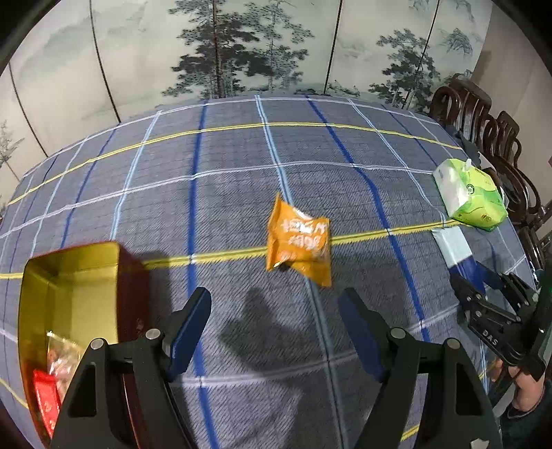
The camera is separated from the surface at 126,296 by 124mm.
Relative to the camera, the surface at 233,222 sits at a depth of 208mm.
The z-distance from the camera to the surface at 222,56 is 565mm.
